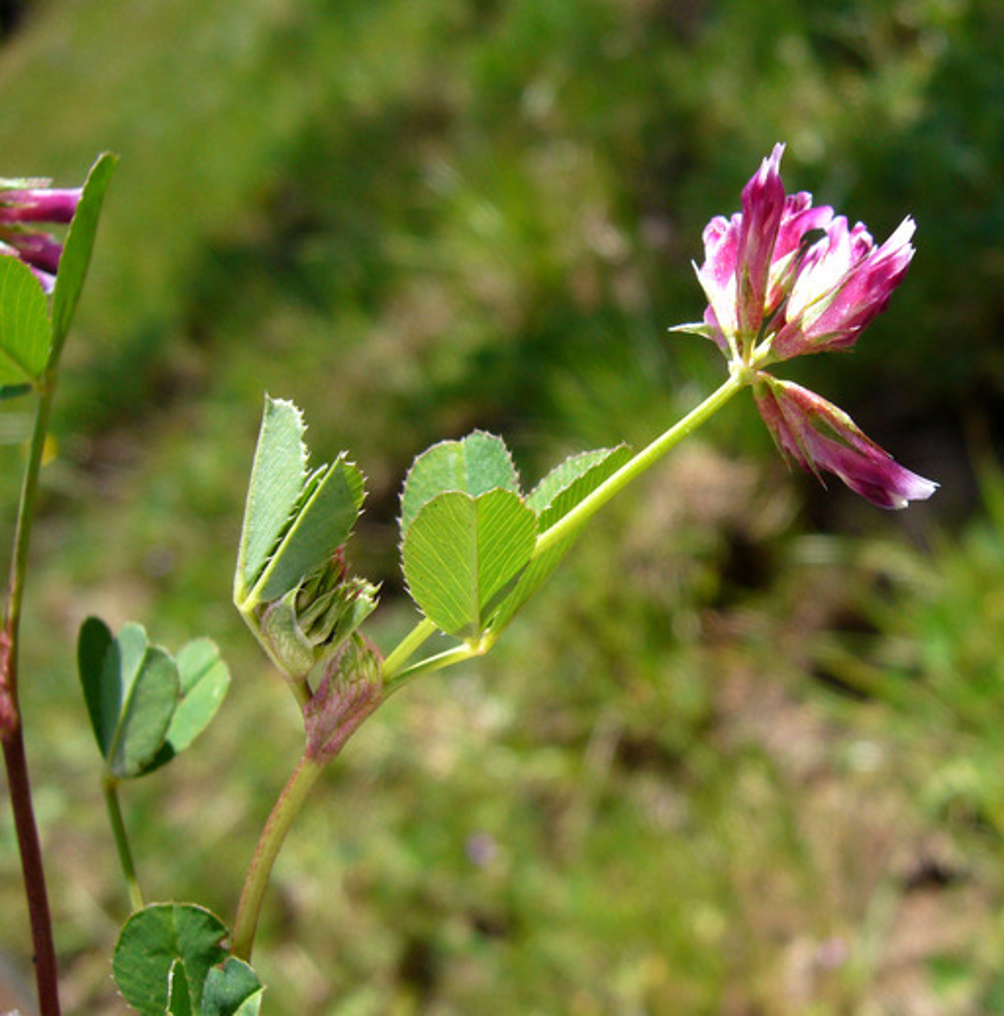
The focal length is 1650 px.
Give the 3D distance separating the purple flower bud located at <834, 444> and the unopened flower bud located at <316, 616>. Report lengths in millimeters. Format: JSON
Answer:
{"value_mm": 34}
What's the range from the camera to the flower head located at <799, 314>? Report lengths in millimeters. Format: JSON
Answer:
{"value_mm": 104}
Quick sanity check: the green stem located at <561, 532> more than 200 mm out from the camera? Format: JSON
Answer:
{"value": false}
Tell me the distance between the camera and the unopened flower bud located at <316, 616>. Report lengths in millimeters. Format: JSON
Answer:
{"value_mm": 97}
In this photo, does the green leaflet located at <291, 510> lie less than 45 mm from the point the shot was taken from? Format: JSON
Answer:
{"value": false}
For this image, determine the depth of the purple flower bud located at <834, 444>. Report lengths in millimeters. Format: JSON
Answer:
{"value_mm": 103}
